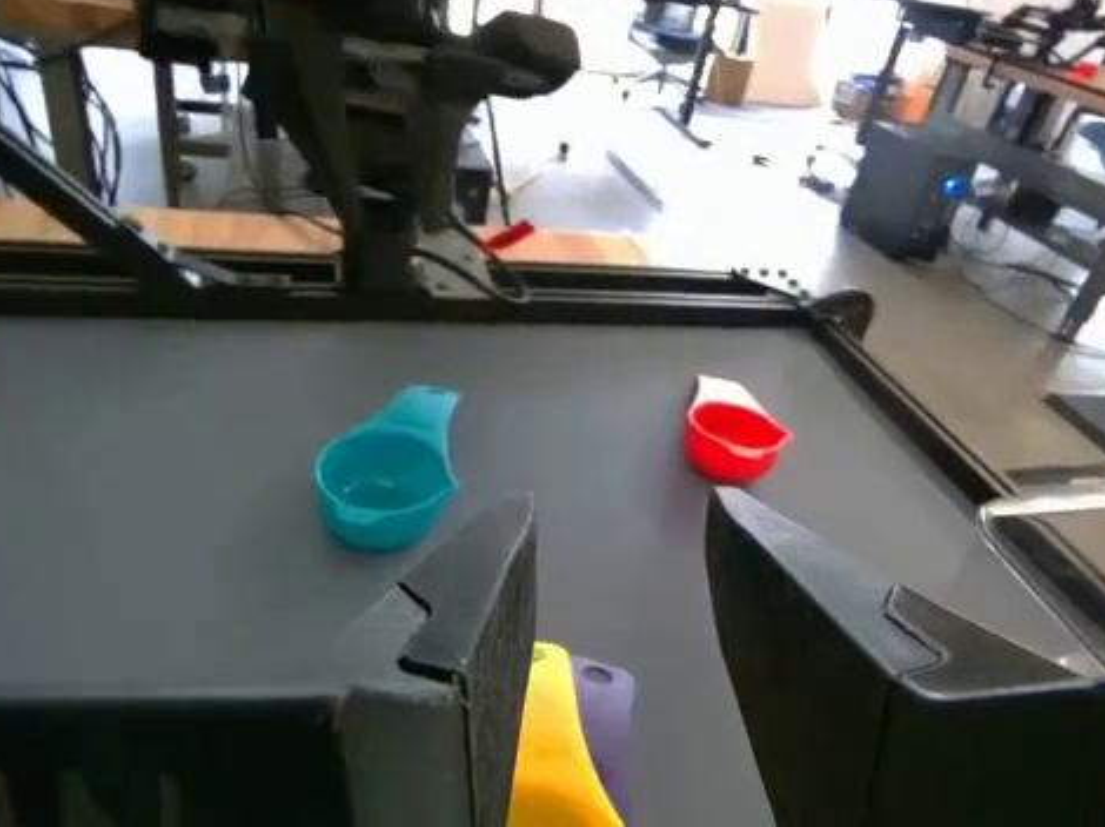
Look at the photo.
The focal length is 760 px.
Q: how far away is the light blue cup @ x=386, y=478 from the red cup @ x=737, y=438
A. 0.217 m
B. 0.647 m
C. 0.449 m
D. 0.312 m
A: A
